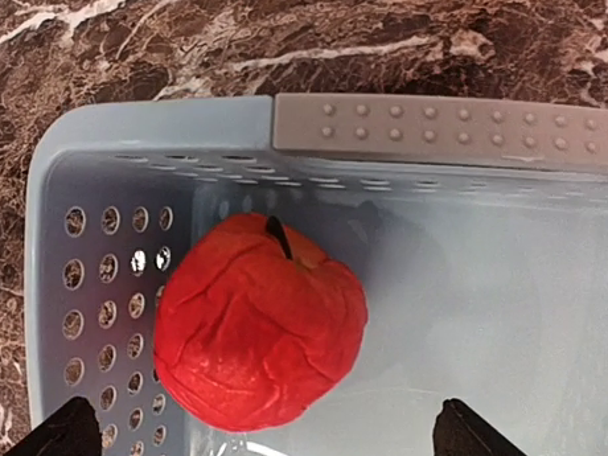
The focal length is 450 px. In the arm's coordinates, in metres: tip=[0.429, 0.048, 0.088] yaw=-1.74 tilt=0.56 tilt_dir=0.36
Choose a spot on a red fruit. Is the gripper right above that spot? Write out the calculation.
Red fruit: pixel (261, 316)
Going straight down, the gripper lands at: (290, 396)
Gap right in the picture ≈ -0.006 m
Gap up in the picture ≈ 0.023 m
Picture right, in the arm's axes = (cos(yaw), sin(yaw)) = (cos(-1.74), sin(-1.74)) = (-0.168, -0.986)
Picture up, in the arm's axes = (-sin(yaw), cos(yaw)) = (0.986, -0.168)
Move = gap right × picture right + gap up × picture up = -0.006 × (-0.168, -0.986) + 0.023 × (0.986, -0.168) = (0.024, 0.002) m
Goal = tip + move = (0.429, 0.048) + (0.024, 0.002) = (0.453, 0.050) m
Length of the move = √(0.024² + 0.002²) = 0.024 m
Lined up (within 0.02 m)? 0.024 ≥ 0.02, so no
